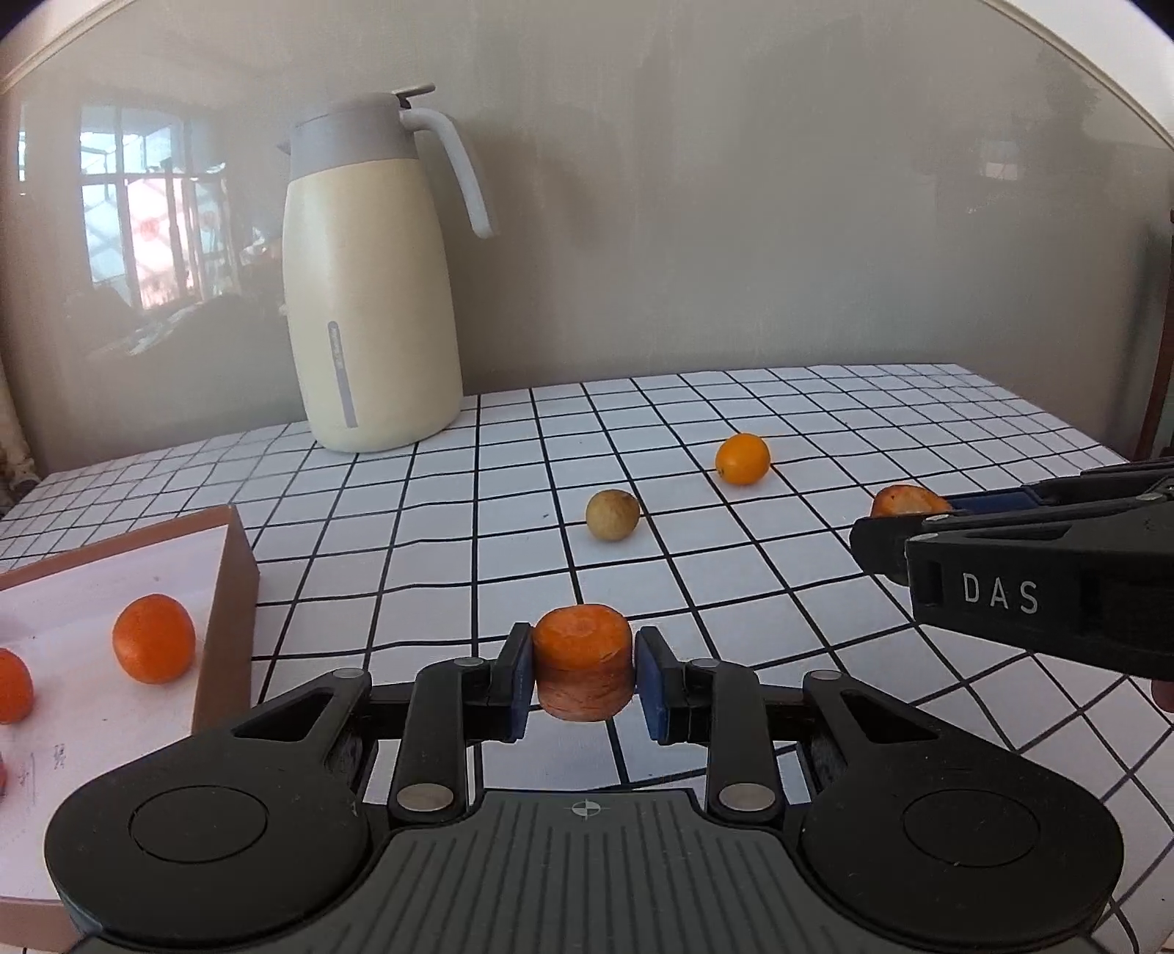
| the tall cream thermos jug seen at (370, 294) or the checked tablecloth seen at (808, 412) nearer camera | the tall cream thermos jug |
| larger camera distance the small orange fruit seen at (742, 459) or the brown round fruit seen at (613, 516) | the small orange fruit |
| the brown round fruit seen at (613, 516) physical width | 2.8 cm |
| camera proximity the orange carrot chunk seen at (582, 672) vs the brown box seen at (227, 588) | the orange carrot chunk |
